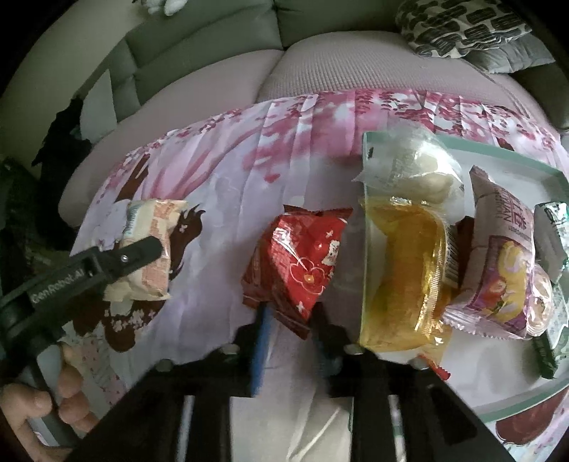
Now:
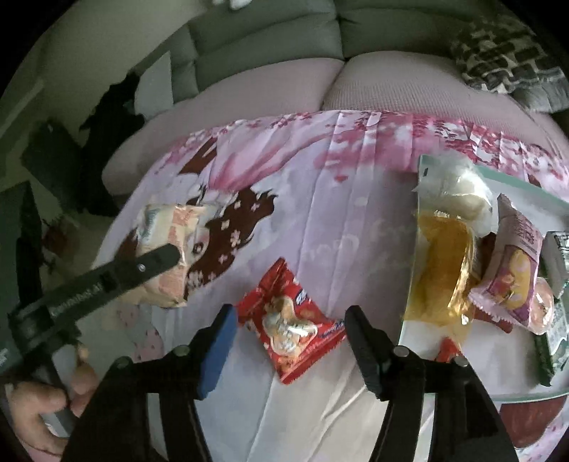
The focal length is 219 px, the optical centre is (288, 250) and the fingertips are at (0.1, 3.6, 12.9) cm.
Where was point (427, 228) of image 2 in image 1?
[382, 222]
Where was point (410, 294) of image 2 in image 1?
[365, 311]
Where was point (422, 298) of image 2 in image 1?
[382, 319]
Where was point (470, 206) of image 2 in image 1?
[435, 186]
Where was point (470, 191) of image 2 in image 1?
[432, 168]
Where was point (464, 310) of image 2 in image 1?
[437, 333]
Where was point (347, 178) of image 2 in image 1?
[279, 176]
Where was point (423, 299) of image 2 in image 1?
[384, 320]
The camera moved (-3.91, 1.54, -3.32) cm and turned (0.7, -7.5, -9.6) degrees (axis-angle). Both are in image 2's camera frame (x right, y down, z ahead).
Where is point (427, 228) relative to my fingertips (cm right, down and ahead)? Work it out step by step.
Match in image 1: (382, 222)
Lens distortion: too large to triangulate
Estimated depth ≈ 15.4 cm
Right of the camera ≈ 11.5 cm
Down from the camera ≈ -1.8 cm
From the fingertips = (right, down, depth) − fingertips = (11.5, -1.8, 15.4) − (0.1, 3.6, 12.9) = (11.4, -5.4, 2.5) cm
Between the fingers? no
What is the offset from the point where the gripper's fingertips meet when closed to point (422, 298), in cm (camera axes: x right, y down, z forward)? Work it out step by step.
Match in image 1: (382, 319)
Lens distortion: large, but it has little effect on this depth
Without the rotation = (382, 319) rotated by (-0.7, 7.5, 9.6) degrees = (404, 345)
Shift in y = 345 − 298 = 47 px
Pixels from centre = 345 − 250 = 95 px
Depth = (focal length × move down − pixels from centre × move ahead) ÷ shift = (219 × 1.54 − 95 × (-3.32)) ÷ 47 = (337.26 − (-315.4)) ÷ 47 = 652.66 ÷ 47 = 13.9 cm
Right of the camera ≈ 10.0 cm
Down from the camera ≈ 3.6 cm
From the fingertips = (right, down, depth) − fingertips = (10.0, 3.6, 13.9) − (0.1, 3.6, 12.9) = (9.9, 0.0, 1.0) cm
Between the fingers? no
